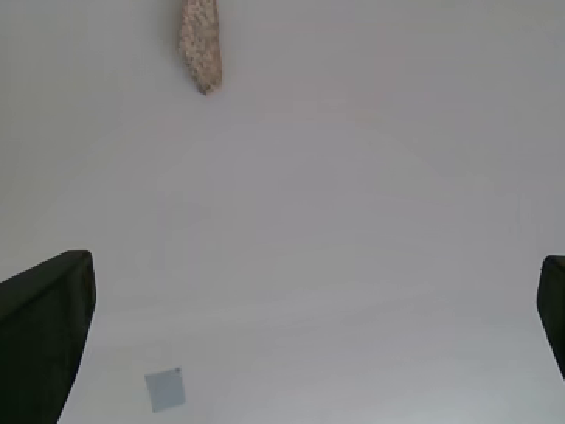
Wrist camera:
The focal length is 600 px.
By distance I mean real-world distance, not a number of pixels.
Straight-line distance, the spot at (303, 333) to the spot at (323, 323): 0.6 inches.
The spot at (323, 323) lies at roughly 17.3 inches from the camera.
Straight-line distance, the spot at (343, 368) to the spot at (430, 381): 2.6 inches.
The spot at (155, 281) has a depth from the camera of 16.5 inches.
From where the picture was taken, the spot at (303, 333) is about 17.2 inches away.
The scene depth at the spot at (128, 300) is 16.3 inches.
